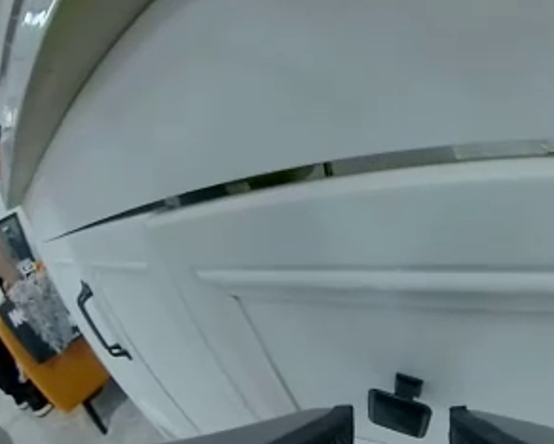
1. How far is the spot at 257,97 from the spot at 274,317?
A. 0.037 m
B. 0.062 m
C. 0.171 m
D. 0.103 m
D.
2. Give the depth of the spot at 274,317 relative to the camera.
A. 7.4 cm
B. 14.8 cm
B.
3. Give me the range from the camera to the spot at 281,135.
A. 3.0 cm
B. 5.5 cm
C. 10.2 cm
C.
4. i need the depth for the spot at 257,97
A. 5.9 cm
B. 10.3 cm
B.
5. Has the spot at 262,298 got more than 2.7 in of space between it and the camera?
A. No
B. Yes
B.
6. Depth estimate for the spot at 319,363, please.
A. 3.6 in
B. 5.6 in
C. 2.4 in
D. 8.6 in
B.
